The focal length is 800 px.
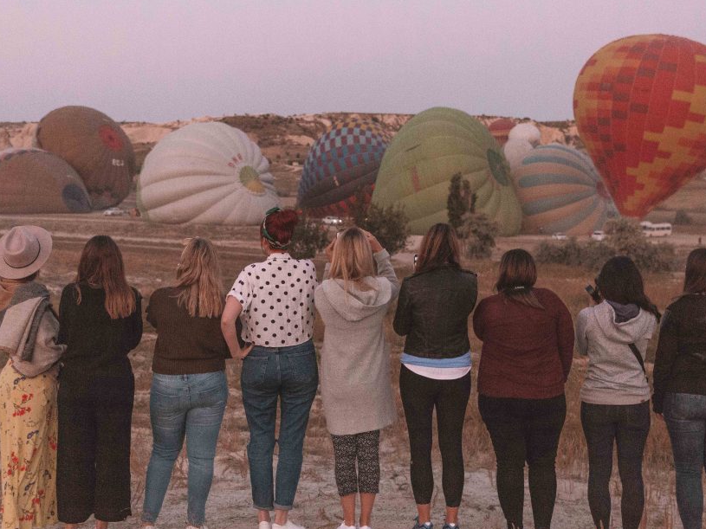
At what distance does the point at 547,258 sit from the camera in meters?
27.4

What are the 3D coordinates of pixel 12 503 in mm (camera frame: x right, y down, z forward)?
(-1749, 1229, 4138)

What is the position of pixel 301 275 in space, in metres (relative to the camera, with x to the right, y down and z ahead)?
(-0.28, 0.06, 4.36)

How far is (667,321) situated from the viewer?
415 centimetres

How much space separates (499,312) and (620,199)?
2562 centimetres

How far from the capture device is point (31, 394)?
420cm

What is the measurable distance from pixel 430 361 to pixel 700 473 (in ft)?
5.13

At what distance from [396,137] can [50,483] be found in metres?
30.2

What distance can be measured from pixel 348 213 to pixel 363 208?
276 inches

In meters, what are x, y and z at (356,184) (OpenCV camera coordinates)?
(0.17, -3.71, 37.19)

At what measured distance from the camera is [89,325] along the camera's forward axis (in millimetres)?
4096

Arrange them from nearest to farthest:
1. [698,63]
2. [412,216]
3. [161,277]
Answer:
[161,277] → [698,63] → [412,216]

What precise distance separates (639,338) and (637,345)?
5cm

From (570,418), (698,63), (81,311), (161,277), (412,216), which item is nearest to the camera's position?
(81,311)

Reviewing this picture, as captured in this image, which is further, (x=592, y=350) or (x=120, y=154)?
(x=120, y=154)

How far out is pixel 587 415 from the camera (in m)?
4.20

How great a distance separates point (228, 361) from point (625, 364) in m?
7.25

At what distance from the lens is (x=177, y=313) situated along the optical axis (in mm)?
4185

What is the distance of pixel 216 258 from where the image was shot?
13.8ft

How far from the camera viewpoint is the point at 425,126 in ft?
108

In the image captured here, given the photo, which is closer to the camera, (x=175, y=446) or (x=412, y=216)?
(x=175, y=446)

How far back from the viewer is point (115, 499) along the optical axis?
425 cm

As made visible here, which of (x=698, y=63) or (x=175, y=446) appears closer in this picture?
(x=175, y=446)
